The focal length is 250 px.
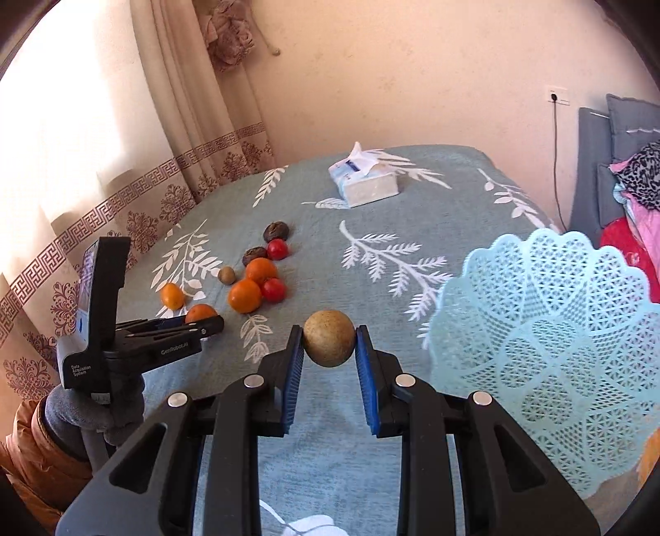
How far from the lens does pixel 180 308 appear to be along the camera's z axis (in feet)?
1.073

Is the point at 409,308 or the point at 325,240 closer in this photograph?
the point at 409,308

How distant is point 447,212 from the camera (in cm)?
33.1

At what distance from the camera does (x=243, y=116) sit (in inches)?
39.67

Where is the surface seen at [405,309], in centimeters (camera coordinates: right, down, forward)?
(7.4, 3.7, 23.1)

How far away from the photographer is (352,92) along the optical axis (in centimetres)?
93.7

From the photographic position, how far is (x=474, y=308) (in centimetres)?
18.0

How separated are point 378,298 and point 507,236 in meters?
0.141

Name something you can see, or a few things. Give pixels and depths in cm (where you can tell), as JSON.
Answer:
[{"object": "pale blue lace basket", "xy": [548, 354]}, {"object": "round tan fruit", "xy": [329, 338], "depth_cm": 11.1}]

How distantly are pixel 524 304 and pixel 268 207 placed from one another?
472 mm

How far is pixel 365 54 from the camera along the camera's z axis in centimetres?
80.2

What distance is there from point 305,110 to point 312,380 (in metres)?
1.184

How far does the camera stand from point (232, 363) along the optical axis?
0.761 feet

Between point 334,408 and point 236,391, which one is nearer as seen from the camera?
point 236,391

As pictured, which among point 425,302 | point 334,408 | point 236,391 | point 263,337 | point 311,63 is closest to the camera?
point 236,391

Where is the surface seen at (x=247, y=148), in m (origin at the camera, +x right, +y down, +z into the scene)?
(-0.385, -0.594, 1.087)

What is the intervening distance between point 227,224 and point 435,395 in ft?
1.695

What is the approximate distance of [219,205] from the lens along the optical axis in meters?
0.604
